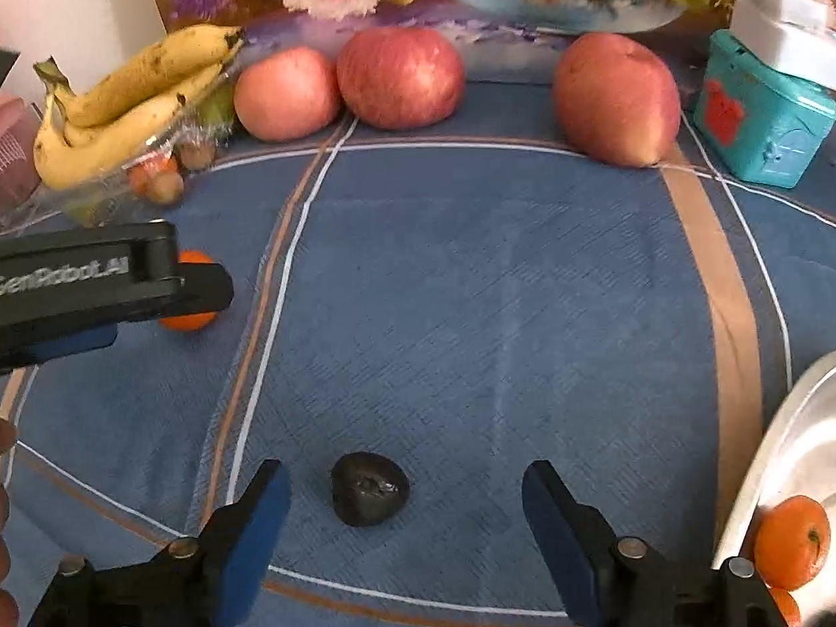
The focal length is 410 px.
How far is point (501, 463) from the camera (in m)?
0.134
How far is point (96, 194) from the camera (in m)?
0.220
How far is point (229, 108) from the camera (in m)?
0.225
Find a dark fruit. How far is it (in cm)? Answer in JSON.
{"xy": [370, 487], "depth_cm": 12.2}
